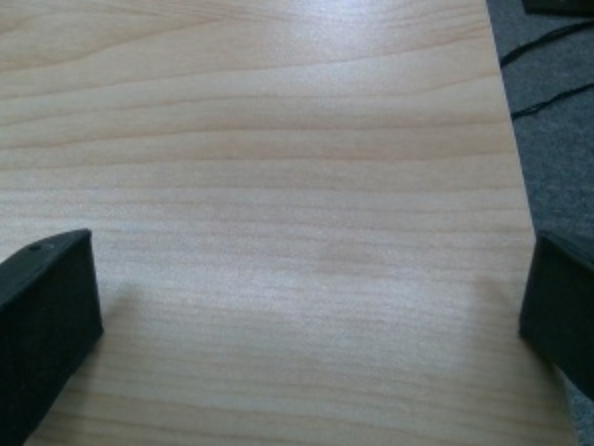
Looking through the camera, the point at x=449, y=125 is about 11.9 cm away.
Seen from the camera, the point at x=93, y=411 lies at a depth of 8.6 cm.
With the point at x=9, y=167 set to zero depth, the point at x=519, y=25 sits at 89.1 cm.
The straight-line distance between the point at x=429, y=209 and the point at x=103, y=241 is 7.9 cm.
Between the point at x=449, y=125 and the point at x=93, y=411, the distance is 11.0 cm.
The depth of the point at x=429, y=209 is 10.8 cm.
